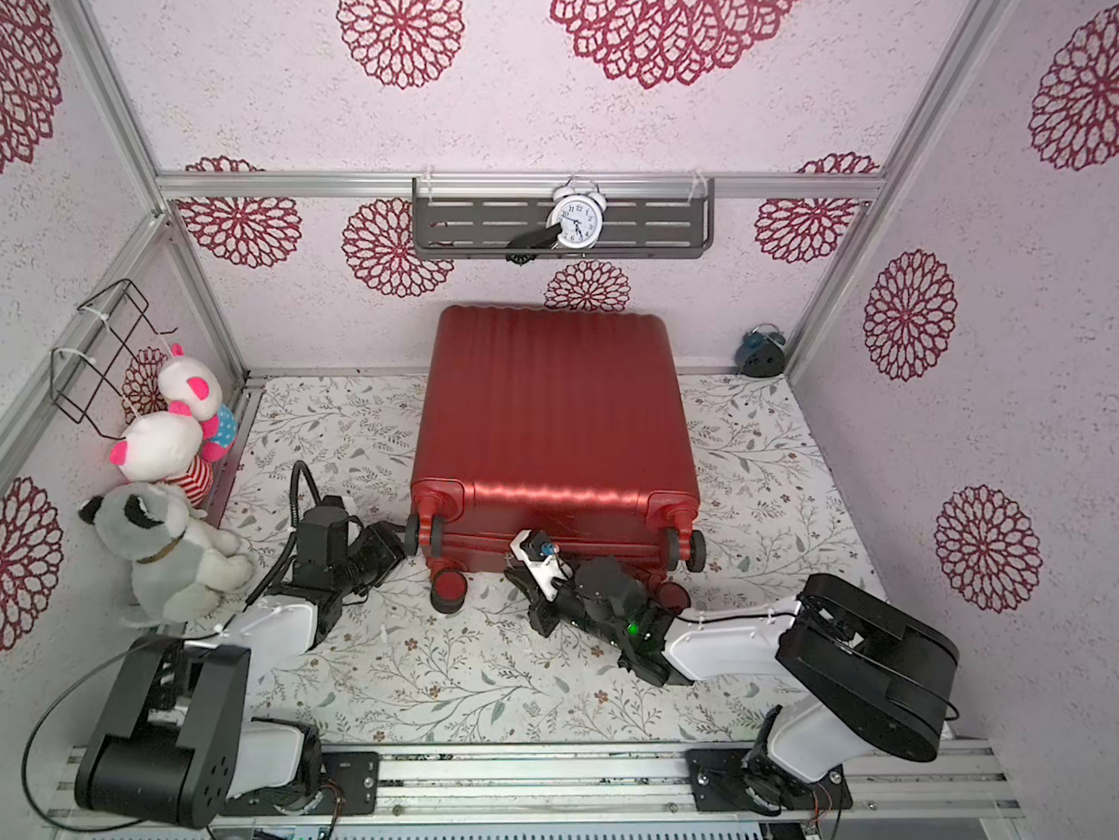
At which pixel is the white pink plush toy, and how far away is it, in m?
(191, 388), 0.935 m
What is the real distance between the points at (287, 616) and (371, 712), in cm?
29.7
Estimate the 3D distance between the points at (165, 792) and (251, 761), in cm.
14.3
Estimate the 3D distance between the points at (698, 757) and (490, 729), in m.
0.281
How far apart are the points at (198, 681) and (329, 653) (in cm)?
40.6
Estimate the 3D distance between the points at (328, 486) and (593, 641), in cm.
53.1
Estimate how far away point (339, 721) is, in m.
0.805
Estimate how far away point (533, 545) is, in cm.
73.0
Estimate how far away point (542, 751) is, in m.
0.784
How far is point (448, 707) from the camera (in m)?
0.822
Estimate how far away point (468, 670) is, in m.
0.850
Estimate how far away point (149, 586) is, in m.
0.858
